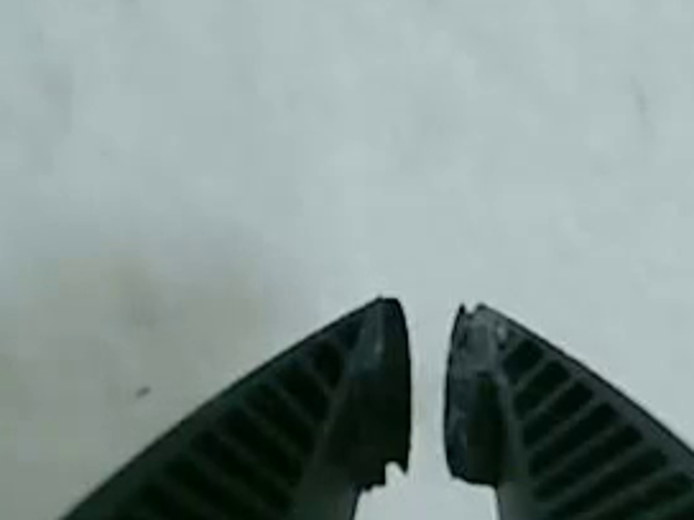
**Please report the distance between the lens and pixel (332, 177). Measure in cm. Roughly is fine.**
15 cm

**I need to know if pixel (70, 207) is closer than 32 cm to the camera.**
Yes

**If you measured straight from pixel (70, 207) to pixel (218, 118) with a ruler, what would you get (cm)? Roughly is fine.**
2 cm

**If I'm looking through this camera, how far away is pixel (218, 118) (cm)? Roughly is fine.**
15 cm

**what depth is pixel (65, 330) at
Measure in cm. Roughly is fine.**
14 cm

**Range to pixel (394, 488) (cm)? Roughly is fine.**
15 cm

